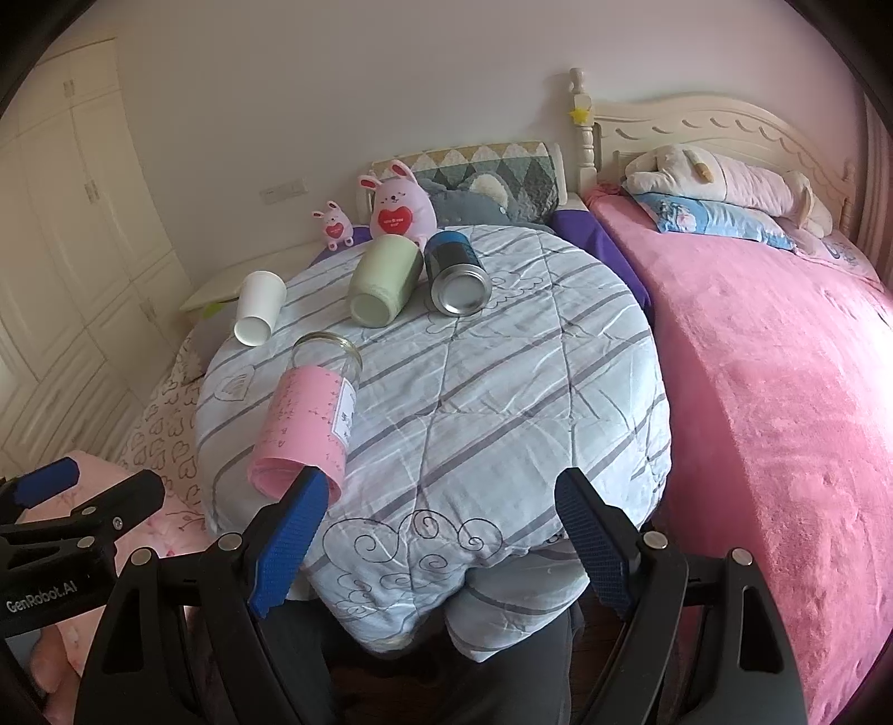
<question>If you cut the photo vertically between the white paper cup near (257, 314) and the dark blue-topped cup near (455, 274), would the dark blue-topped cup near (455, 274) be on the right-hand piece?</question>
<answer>yes</answer>
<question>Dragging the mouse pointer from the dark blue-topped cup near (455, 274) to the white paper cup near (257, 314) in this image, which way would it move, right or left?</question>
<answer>left</answer>
